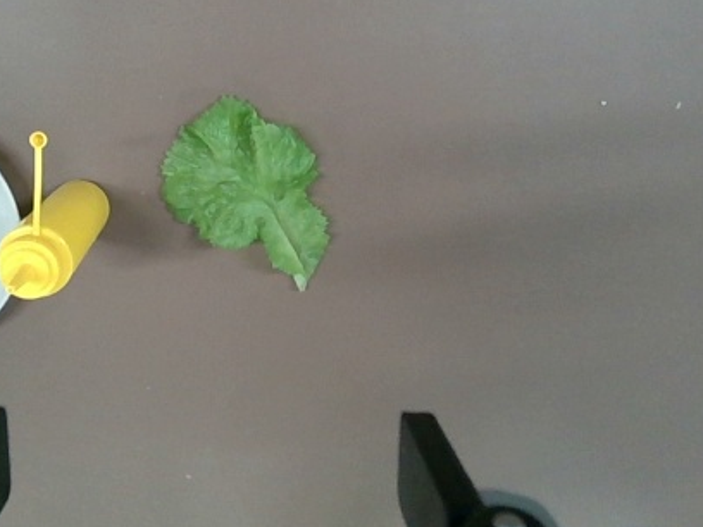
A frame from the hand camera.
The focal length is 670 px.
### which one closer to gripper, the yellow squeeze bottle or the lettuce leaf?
The yellow squeeze bottle.

